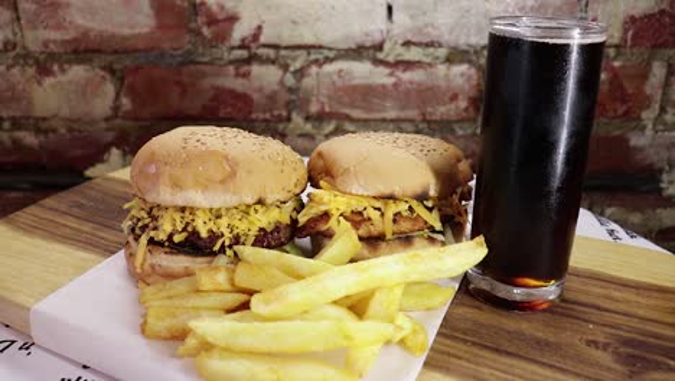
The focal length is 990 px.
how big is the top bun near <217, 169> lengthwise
4.4 inches
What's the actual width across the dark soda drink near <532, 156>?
2.5 inches
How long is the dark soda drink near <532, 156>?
6.8 inches
